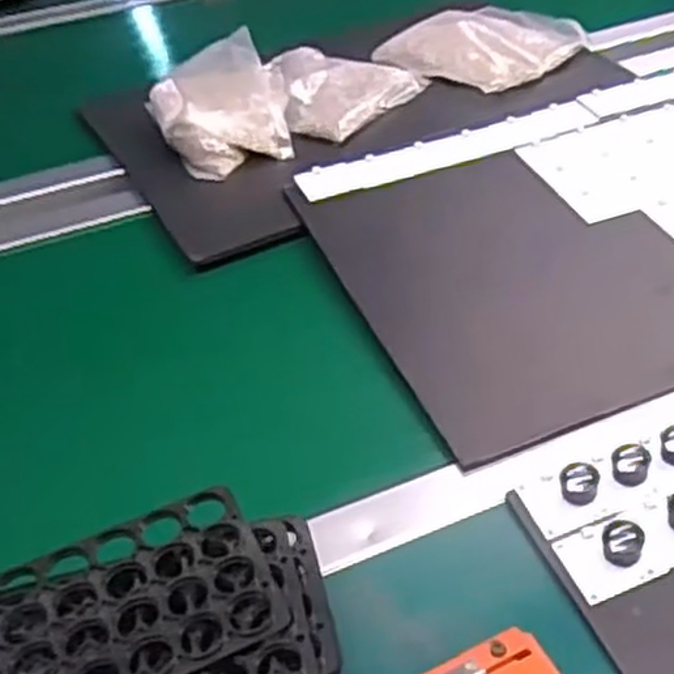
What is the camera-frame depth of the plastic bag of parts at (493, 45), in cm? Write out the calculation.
Edge pixels: (371, 59), (587, 42)
Actual size across the view ≈ 22.3 cm
Size in pixels = sqrt((587 - 371)^2 + (59 - 42)^2) = 217 px
Focal length ≈ 910 px
Depth = focal length * actual size / size in pixels = 910 * 22.3 / 217 = 93.5 cm
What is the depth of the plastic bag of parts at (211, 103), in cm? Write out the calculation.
Edge pixels: (218, 40), (288, 159)
Actual size across the view ≈ 12.9 cm
Size in pixels = sqrt((288 - 218)^2 + (159 - 40)^2) = 138 px
Depth = focal length * actual size / size in pixels = 910 * 12.9 / 138 = 85.1 cm
